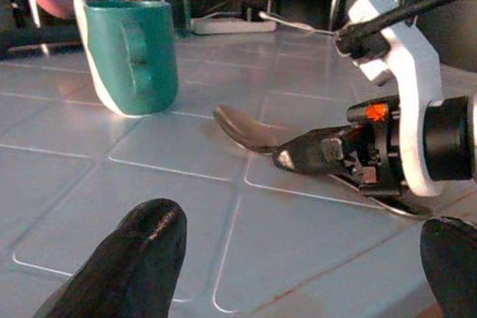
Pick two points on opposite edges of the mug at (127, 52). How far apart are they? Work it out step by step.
True size ≈ 7.1 cm
Edge pixels: (87, 56), (173, 48)
Size in the image = √((173 − 87)² + (56 − 48)²) = 86 px
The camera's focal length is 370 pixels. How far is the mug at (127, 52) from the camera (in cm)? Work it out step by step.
Distance = focal length × true size ÷ size in the image = 370 × 7.1 ÷ 86 = 30.5 cm
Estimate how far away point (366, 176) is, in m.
0.220
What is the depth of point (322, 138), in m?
0.225
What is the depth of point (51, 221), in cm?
20.8
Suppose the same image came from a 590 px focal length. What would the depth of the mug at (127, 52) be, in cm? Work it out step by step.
Distance = focal length × true size ÷ size in the image = 590 × 7.1 ÷ 86 = 48.7 cm
